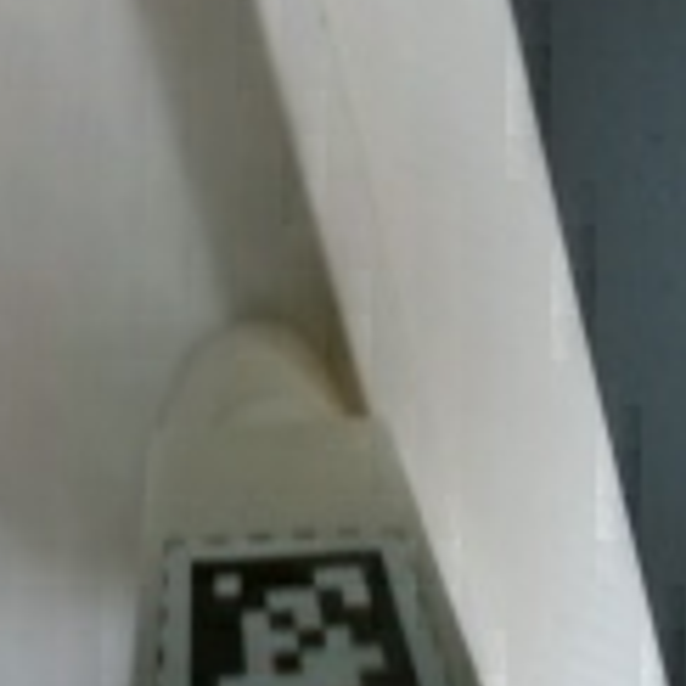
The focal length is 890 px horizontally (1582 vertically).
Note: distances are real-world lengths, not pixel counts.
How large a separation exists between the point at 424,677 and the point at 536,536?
0.05 metres

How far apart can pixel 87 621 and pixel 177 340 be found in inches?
1.22

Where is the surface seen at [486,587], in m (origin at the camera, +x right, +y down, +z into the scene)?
(0.020, 0.019, 0.124)

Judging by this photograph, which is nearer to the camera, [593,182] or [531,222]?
[531,222]

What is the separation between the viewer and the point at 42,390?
0.14m

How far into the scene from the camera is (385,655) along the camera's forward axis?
78 mm

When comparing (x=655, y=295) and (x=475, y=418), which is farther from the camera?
(x=655, y=295)

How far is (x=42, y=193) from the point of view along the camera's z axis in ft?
0.44

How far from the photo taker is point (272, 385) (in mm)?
126

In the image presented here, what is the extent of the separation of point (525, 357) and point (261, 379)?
0.119 feet

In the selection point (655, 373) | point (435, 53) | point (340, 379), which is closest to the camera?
point (435, 53)

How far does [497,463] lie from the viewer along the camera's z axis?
12.2cm

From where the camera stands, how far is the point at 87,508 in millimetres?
141

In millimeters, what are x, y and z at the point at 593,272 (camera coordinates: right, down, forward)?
(41, -6, 152)

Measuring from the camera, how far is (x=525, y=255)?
11.8cm

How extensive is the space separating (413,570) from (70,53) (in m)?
0.07

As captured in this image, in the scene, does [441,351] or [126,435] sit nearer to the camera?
[441,351]

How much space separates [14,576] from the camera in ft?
0.46

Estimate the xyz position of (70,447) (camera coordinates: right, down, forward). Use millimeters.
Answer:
(-44, 9, 139)

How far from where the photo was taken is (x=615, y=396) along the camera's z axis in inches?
6.11

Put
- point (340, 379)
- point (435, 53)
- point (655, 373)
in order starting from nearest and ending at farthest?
point (435, 53) → point (340, 379) → point (655, 373)

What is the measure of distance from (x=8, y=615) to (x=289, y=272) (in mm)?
56

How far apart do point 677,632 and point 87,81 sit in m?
0.11
